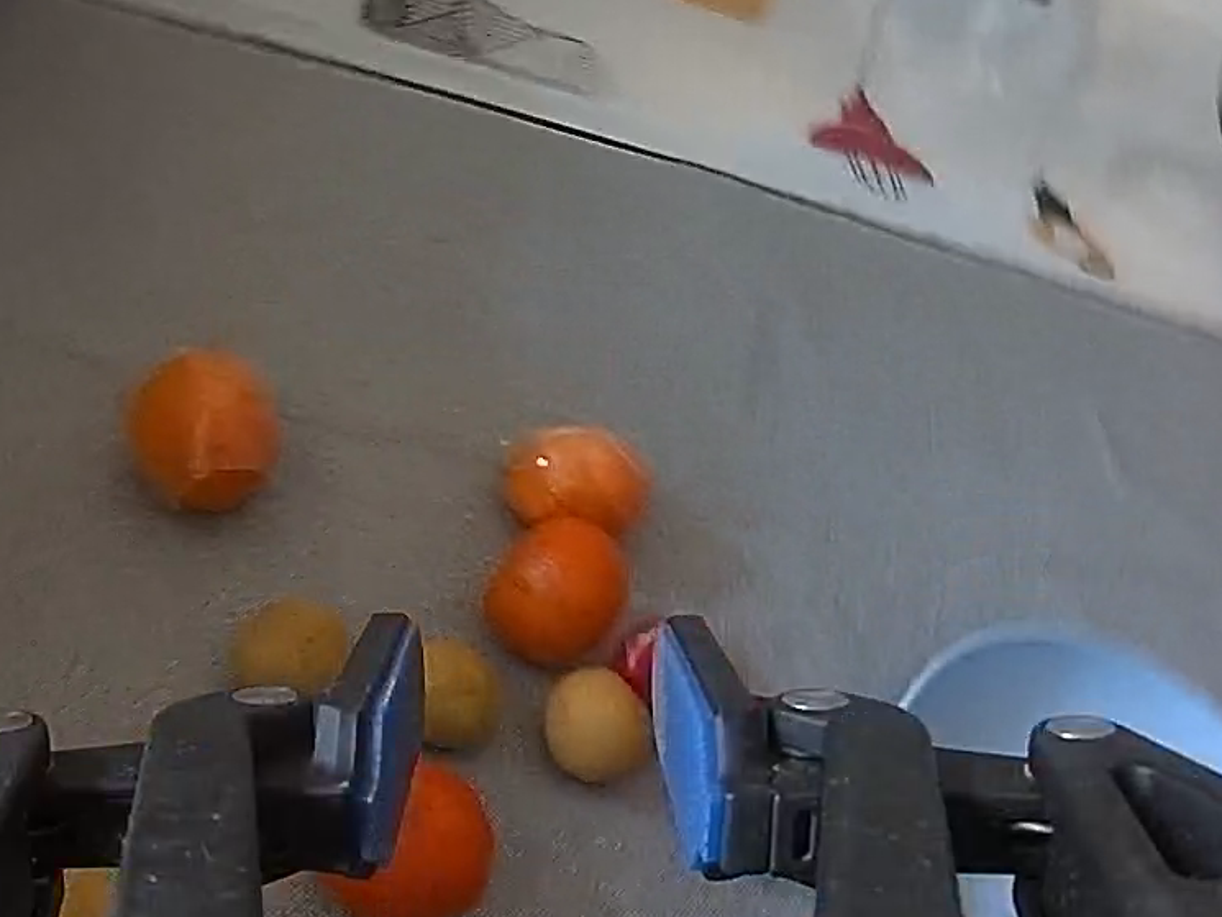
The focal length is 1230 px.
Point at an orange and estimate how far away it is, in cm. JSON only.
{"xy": [200, 420], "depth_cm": 29.6}
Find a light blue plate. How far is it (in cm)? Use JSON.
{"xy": [984, 694], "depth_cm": 34.3}
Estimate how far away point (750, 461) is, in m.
0.415
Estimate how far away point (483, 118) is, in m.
0.515
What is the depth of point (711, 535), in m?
0.383
